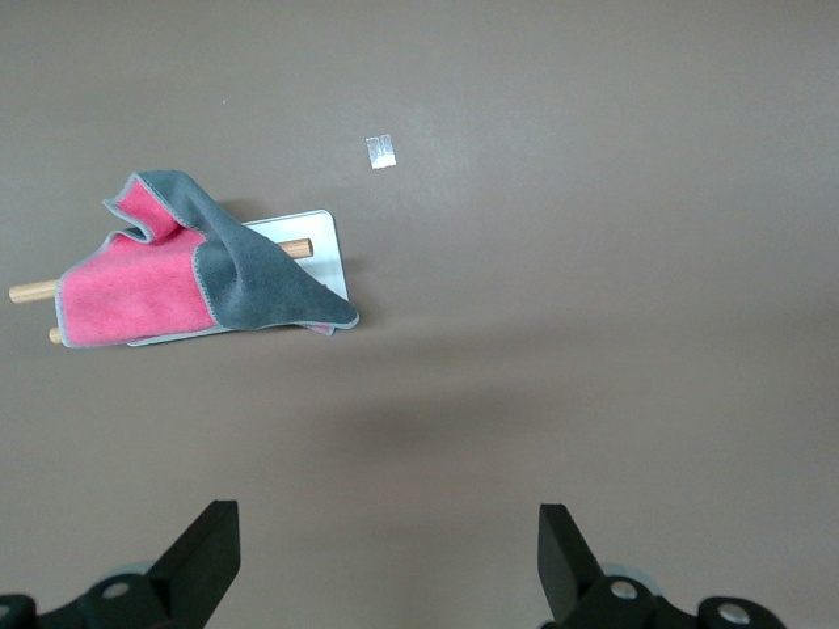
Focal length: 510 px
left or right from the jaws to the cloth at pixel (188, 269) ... Left.
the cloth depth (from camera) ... 0.378 m.
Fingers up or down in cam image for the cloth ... Up.
